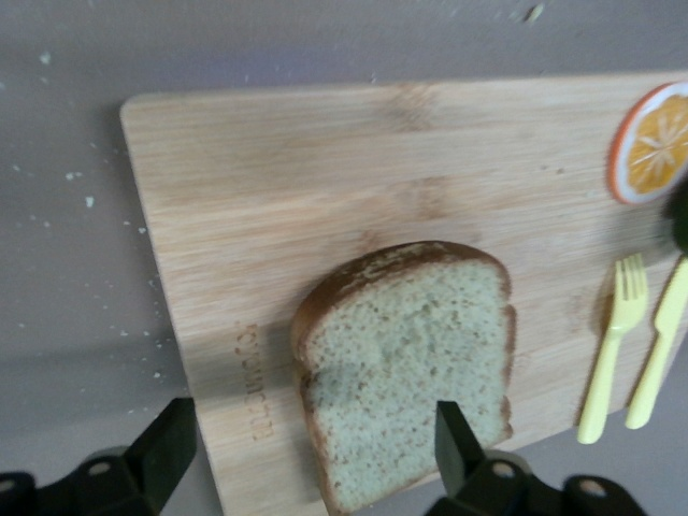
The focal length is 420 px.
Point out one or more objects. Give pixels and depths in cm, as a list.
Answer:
- wooden cutting board (269, 195): 14.9 cm
- yellow fork (610, 355): 26.4 cm
- yellow knife (661, 343): 28.3 cm
- orange slice (653, 143): 19.8 cm

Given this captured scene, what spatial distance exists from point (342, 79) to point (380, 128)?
2.3 cm

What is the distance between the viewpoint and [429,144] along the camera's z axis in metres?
0.16

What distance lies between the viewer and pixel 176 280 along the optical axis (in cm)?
15.0

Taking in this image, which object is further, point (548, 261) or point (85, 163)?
point (548, 261)

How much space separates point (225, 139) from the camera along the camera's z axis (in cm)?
13.6

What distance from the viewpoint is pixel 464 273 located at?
0.583ft

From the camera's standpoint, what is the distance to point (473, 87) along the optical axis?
0.522 feet

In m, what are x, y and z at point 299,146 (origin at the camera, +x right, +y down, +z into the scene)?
(-0.017, -0.040, 0.146)

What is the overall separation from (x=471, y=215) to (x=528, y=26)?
8.0 cm

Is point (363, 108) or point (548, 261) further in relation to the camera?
point (548, 261)

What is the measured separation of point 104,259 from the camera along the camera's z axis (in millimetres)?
153

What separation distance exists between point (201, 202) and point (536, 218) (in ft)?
0.50

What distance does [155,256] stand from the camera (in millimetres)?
144

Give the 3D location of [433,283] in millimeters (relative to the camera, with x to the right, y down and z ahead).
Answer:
(36, 10, 174)

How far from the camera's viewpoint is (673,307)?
0.881ft

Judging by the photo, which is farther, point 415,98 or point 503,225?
point 503,225

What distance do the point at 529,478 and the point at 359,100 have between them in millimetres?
126
